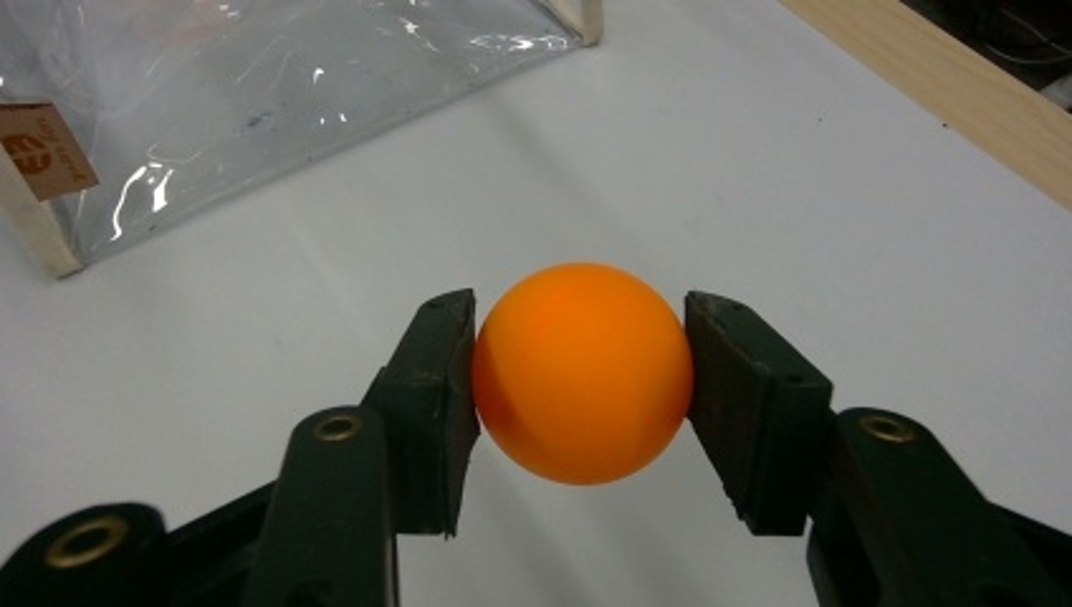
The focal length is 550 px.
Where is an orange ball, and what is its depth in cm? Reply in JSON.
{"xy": [582, 373], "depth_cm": 7.7}
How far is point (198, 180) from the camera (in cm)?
21.9
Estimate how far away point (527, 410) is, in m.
0.08
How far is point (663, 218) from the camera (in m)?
0.22
